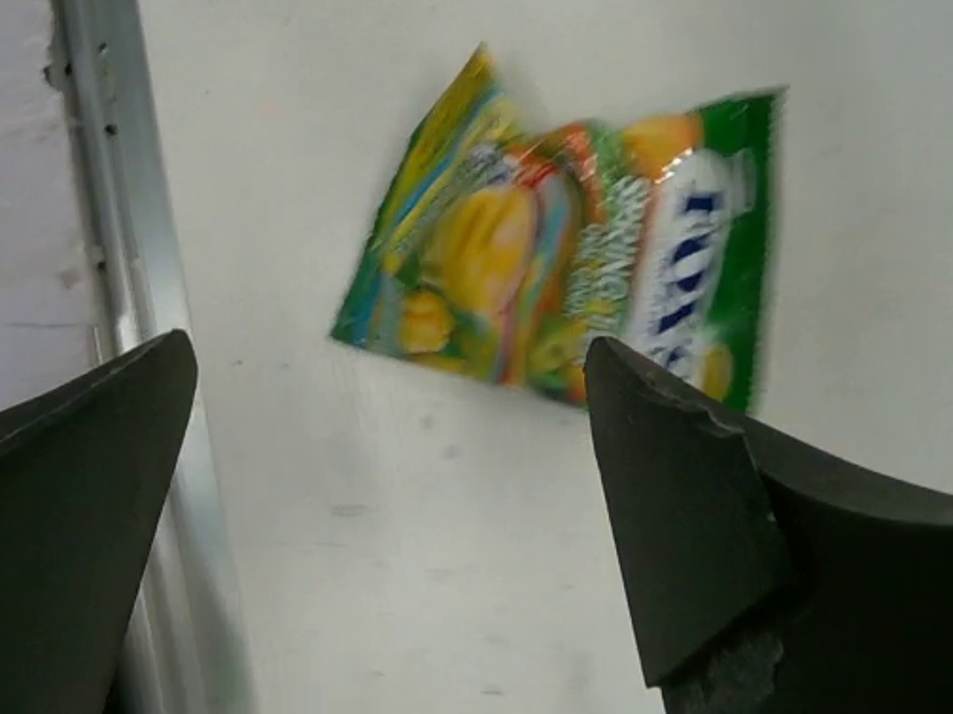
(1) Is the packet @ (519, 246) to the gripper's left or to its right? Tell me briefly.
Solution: In the photo, the packet @ (519, 246) is found to the right of the gripper.
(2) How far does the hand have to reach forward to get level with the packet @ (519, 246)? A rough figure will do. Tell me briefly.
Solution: To be level with the packet @ (519, 246), the gripper must still advance 9 cm.
